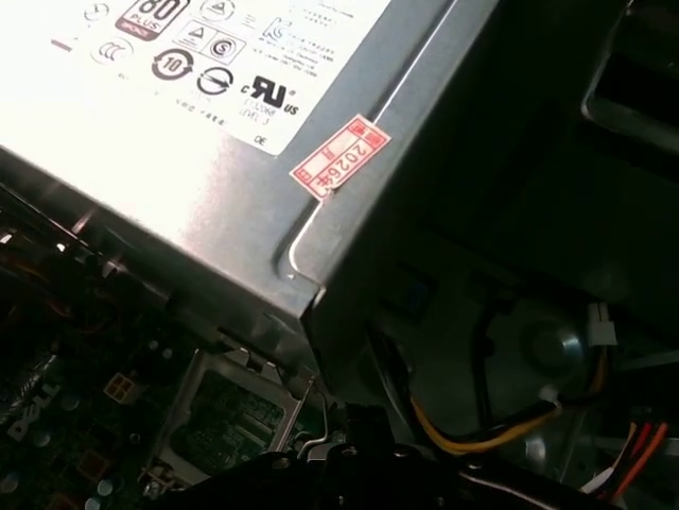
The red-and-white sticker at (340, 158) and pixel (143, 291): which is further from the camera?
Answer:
pixel (143, 291)
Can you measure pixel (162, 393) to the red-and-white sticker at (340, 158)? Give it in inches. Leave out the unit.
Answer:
6.5
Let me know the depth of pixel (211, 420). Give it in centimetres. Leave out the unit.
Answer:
18.3
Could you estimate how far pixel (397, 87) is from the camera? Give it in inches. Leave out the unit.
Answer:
2.6
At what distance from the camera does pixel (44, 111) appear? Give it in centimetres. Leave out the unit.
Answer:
6.6
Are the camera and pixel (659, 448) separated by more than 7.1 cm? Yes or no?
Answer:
yes
